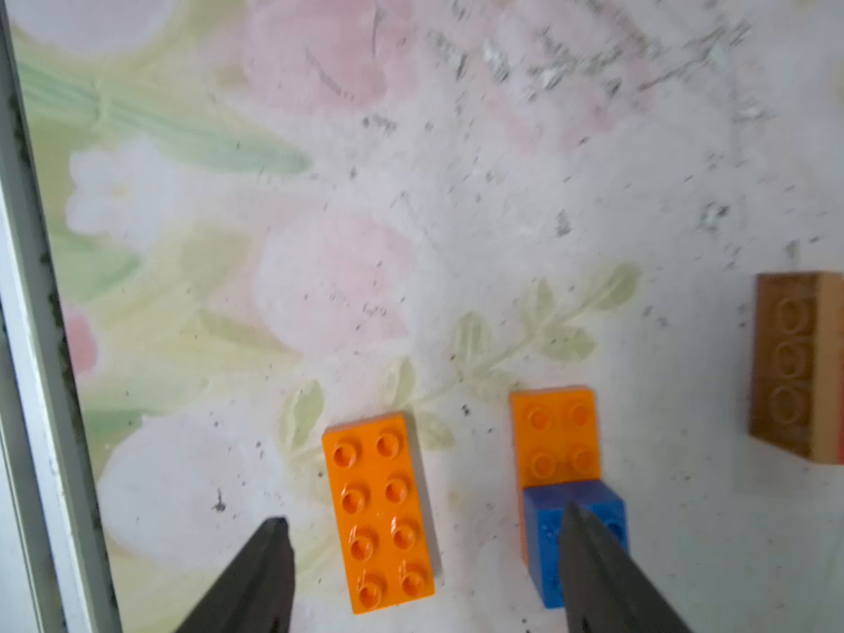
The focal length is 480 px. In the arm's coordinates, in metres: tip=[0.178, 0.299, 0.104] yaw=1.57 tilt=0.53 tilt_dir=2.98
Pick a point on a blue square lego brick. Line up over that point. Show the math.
Blue square lego brick: at (544, 499)
Spot straight below the gripper: (403, 427)
Error right in the picture ≈ 0.050 m
Error up in the picture ≈ -0.021 m
Picture right, in the arm's axes = (cos(yaw), sin(yaw)) = (cos(1.57), sin(1.57)) = (0.001, 1.000)
Picture up, in the arm's axes = (-sin(yaw), cos(yaw)) = (-1.000, 0.001)
Move = error right × picture right + error up × picture up = 0.050 × (0.001, 1.000) + (-0.021) × (-1.000, 0.001) = (0.021, 0.050) m
Goal = tip + move = (0.178, 0.299) + (0.021, 0.050) = (0.199, 0.349) m
Distance to move = √(0.021² + 0.050²) = 0.054 m
Lined up before moving (within 0.02 m)? 0.054 ≥ 0.02, so no
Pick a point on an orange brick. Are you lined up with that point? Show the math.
Orange brick: at (375, 490)
Spot straight below the gripper: (403, 427)
Error right in the picture ≈ -0.011 m
Error up in the picture ≈ -0.022 m
Picture right, in the arm's axes = (cos(yaw), sin(yaw)) = (cos(1.57), sin(1.57)) = (0.001, 1.000)
Picture up, in the arm's axes = (-sin(yaw), cos(yaw)) = (-1.000, 0.001)
Move = error right × picture right + error up × picture up = -0.011 × (0.001, 1.000) + (-0.022) × (-1.000, 0.001) = (0.022, -0.011) m
Goal = tip + move = (0.178, 0.299) + (0.022, -0.011) = (0.200, 0.288) m
Distance to move = √(0.022² + (-0.011)²) = 0.025 m
Lined up (within 0.02 m)? 0.025 ≥ 0.02, so no
